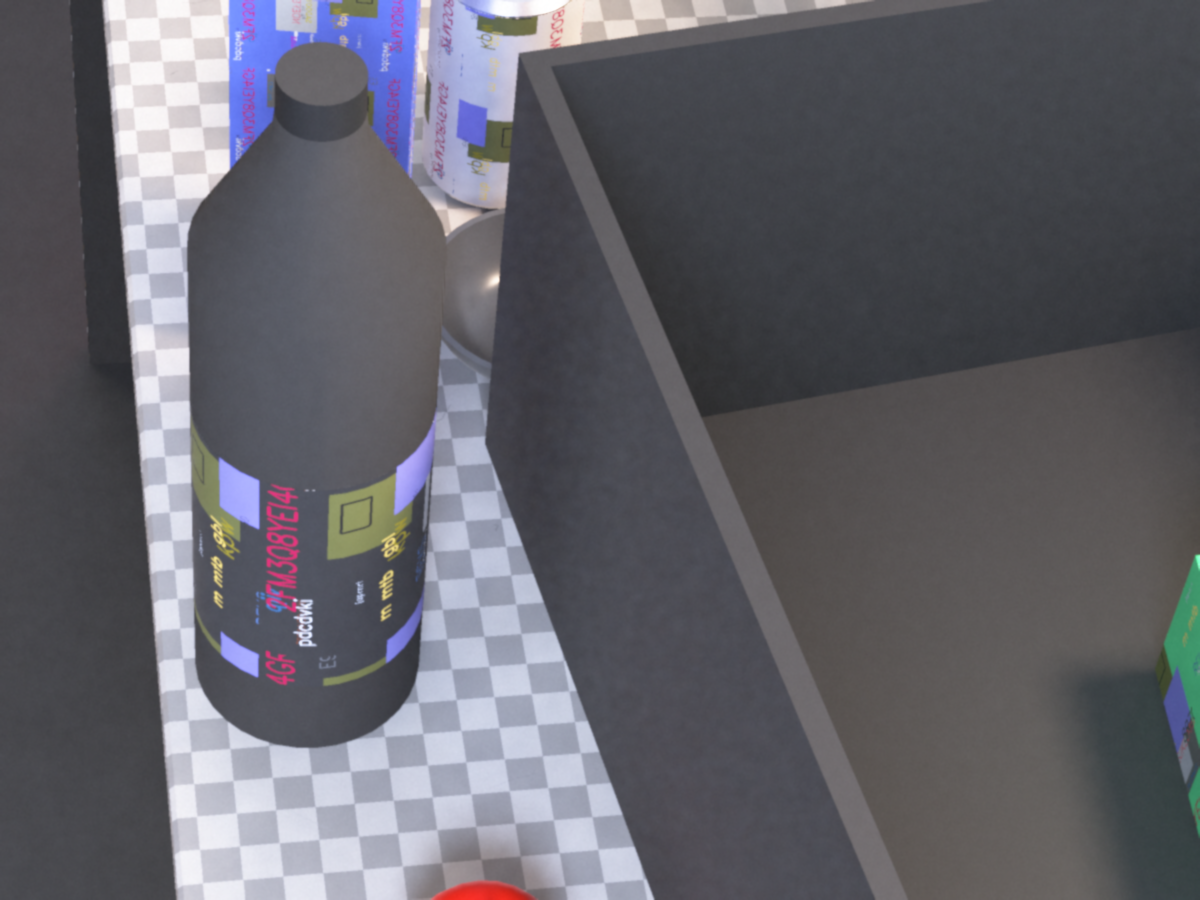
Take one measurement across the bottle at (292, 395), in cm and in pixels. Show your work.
True span ≈ 8.6 cm
Edge pixels: (190, 395), (437, 395)
Span in the image = 437 − 190 = 247 px
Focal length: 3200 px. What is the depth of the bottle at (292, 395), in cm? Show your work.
Distance = focal length × true span ÷ span in the image = 3200 × 8.6 ÷ 247 = 111.4 cm
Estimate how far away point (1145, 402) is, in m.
1.384
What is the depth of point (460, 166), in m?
1.412
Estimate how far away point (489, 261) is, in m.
1.392
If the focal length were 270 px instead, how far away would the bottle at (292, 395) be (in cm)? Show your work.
Distance = focal length × true span ÷ span in the image = 270 × 8.6 ÷ 247 = 9.4 cm
